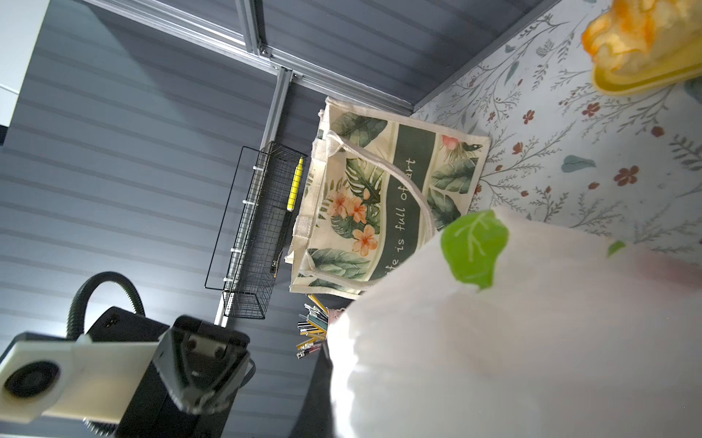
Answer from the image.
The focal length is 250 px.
The TCP must translate sideways to align with the cream canvas tote at (379,197), by 6 cm right.
By my estimate, the cream canvas tote at (379,197) is 36 cm from the camera.
